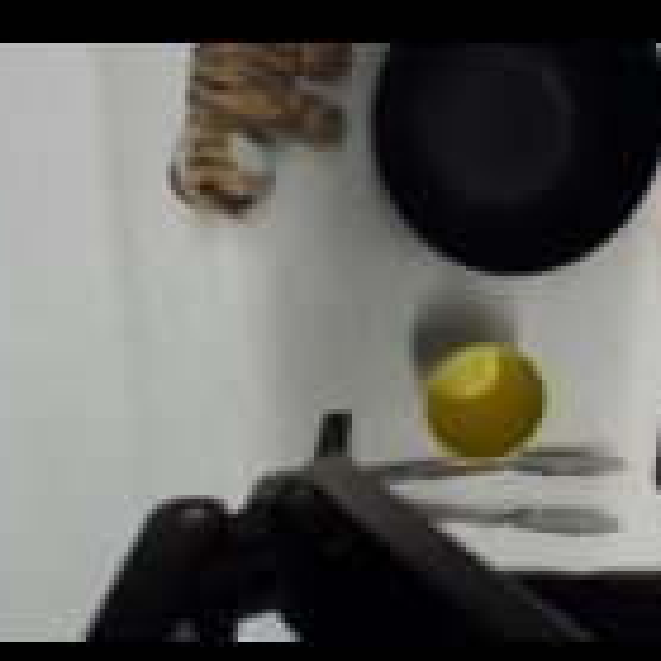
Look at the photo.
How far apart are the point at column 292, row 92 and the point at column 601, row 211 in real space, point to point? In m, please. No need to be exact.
About 0.21 m
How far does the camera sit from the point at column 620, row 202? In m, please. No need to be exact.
About 0.35 m
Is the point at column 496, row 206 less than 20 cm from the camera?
No
